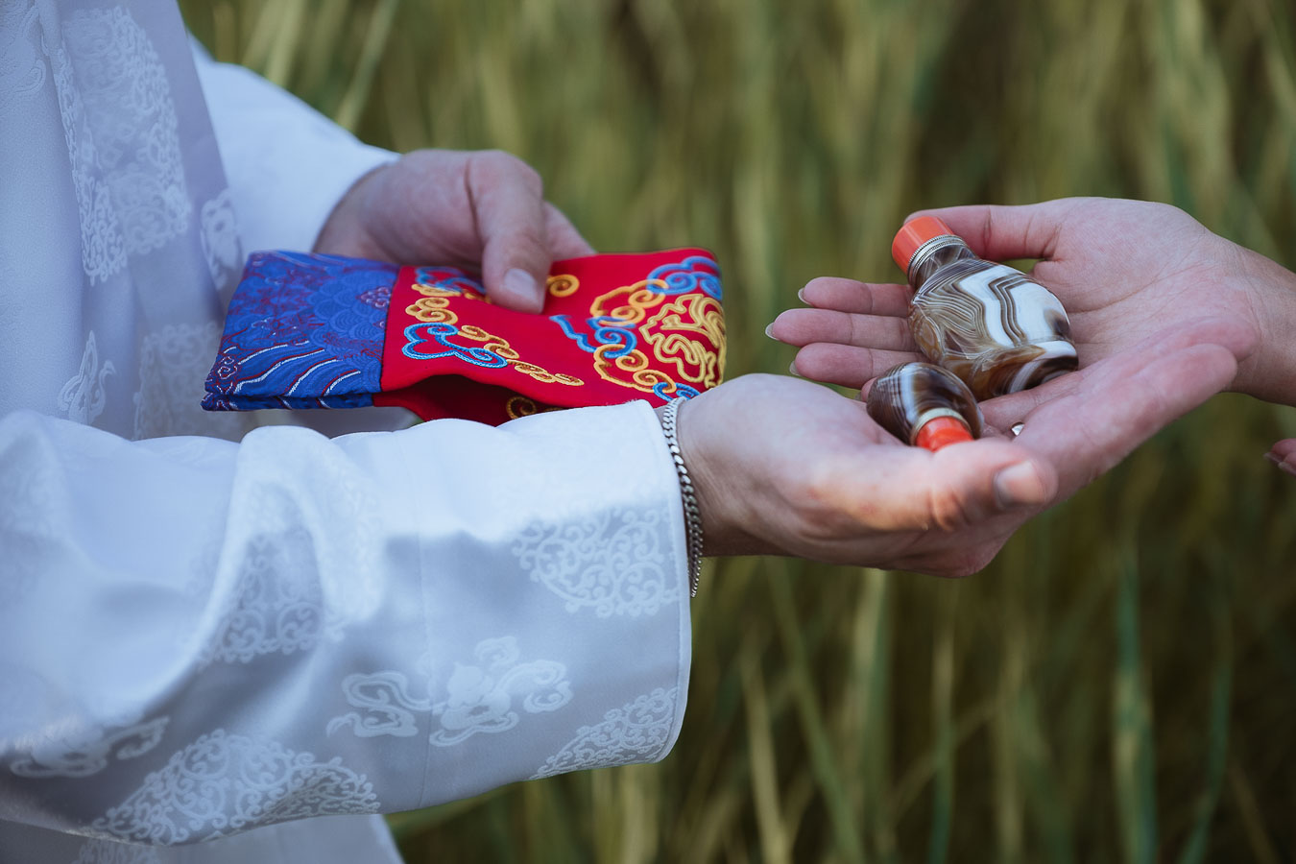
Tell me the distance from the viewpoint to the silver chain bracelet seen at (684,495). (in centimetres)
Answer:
43.3 cm.
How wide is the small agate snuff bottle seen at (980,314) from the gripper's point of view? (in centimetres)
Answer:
4.5 cm.
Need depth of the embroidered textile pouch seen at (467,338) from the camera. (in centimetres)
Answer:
50.0 cm.
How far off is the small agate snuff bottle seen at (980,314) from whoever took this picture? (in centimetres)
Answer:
52.3 cm.
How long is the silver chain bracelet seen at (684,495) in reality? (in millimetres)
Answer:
59 mm.
